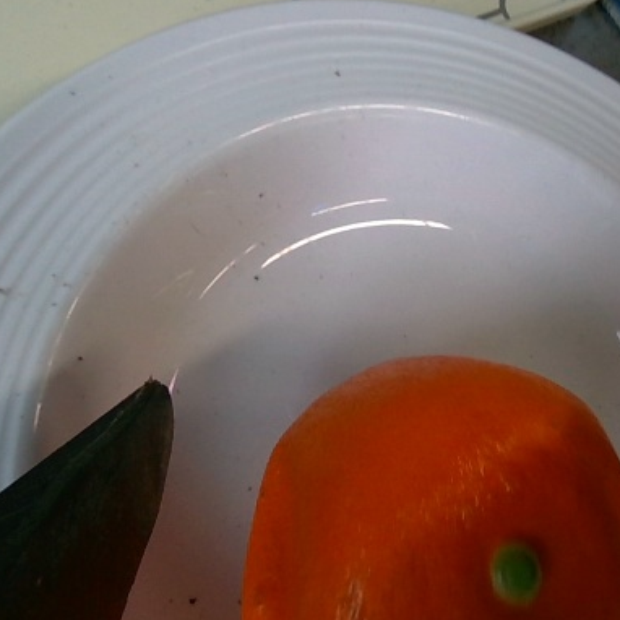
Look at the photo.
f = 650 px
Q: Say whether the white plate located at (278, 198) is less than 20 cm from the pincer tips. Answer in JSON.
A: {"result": true}
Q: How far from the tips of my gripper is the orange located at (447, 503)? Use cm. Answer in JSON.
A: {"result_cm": 2.1}
